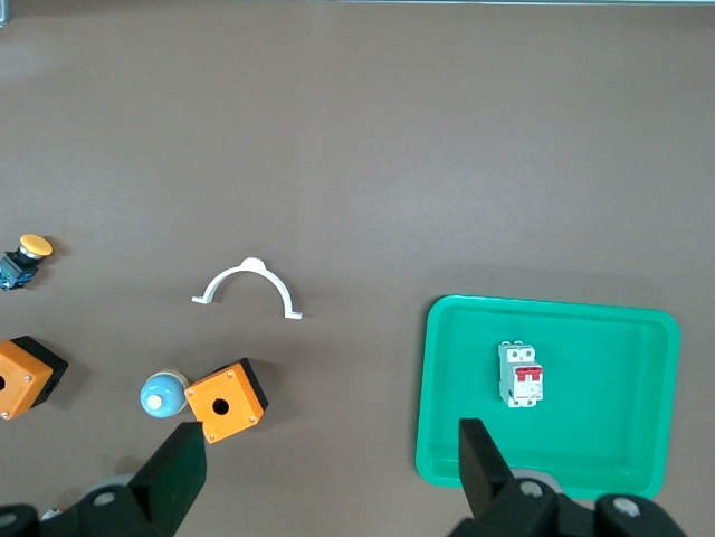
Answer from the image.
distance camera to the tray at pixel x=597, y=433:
59.9cm
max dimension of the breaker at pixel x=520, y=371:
8.3cm
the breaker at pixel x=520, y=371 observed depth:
53.2cm
